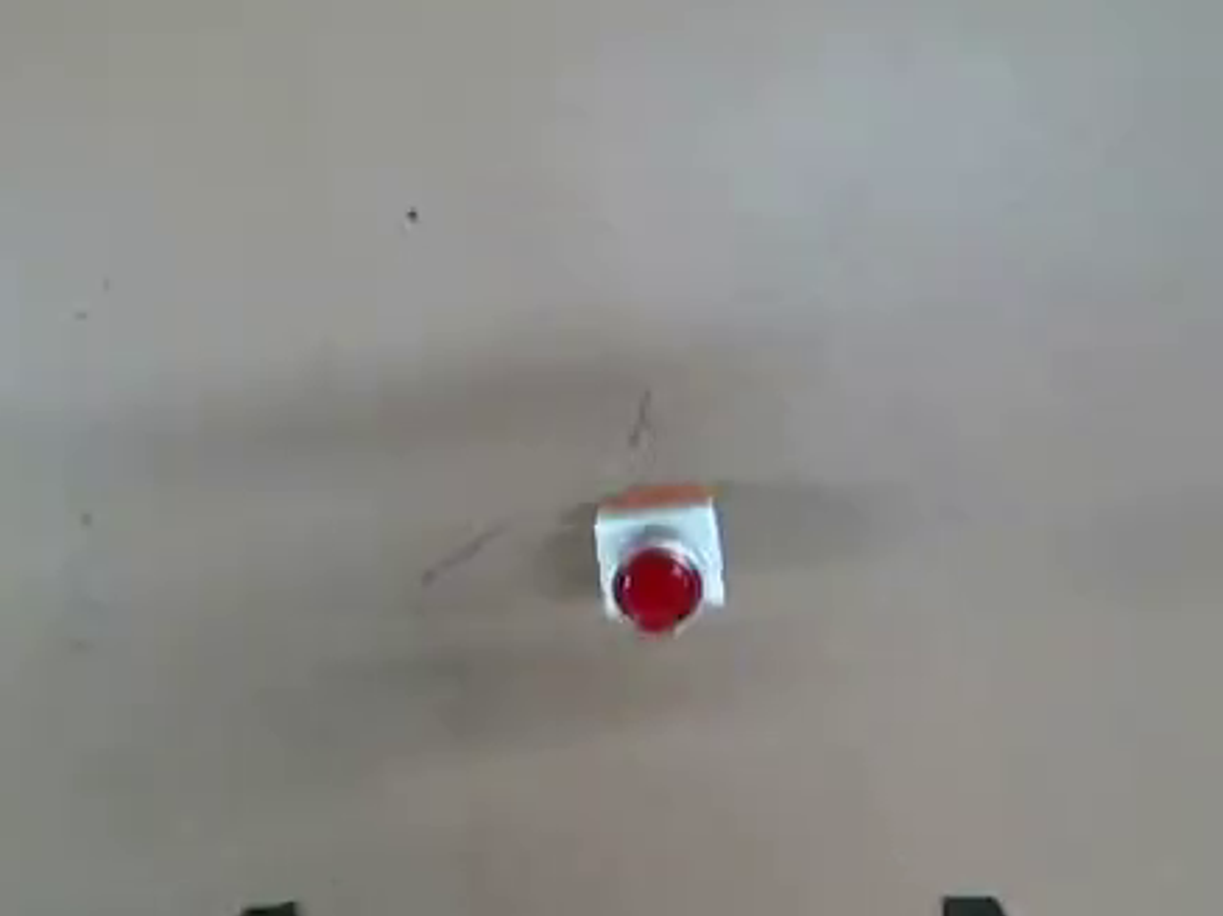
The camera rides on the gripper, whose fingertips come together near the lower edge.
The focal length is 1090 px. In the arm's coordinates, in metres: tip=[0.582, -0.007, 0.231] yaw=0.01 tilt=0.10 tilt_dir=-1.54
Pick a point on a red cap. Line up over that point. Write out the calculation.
Red cap: pixel (654, 579)
Spot straight below the gripper: (662, 615)
Offset right in the picture ≈ -0.003 m
Offset up in the picture ≈ 0.008 m
Picture right, in the arm's axes = (cos(yaw), sin(yaw)) = (cos(0.01), sin(0.01)) = (1.000, 0.010)
Picture up, in the arm's axes = (-sin(yaw), cos(yaw)) = (-0.010, 1.000)
Move = offset right × picture right + offset up × picture up = -0.003 × (1.000, 0.010) + 0.008 × (-0.010, 1.000) = (-0.003, 0.008) m
Goal = tip + move = (0.582, -0.007) + (-0.003, 0.008) = (0.579, 0.001) m
Distance to move = √((-0.003)² + 0.008²) = 0.009 m
Lined up already (within 0.02 m)? 0.009 < 0.02, so yes
